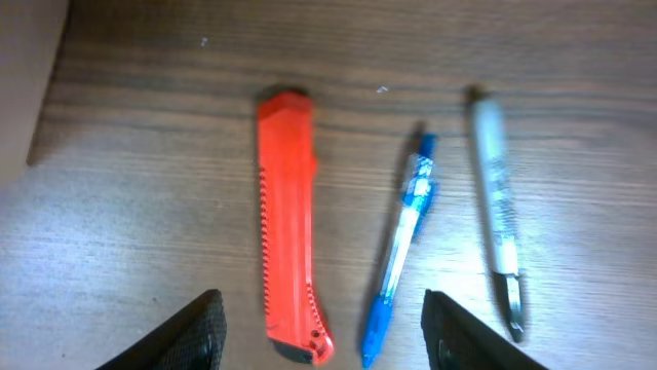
Question: TCP to the blue pen, side/vertical/depth components?
Answer: Right by 4 cm; up by 0 cm; forward by 7 cm

Question: How far forward must the end effector still travel before its fingertips draw even with the grey Sharpie marker?
Answer: 6 cm

Question: Lateral offset direction of the grey Sharpie marker relative to the TCP: left or right?
Answer: Right

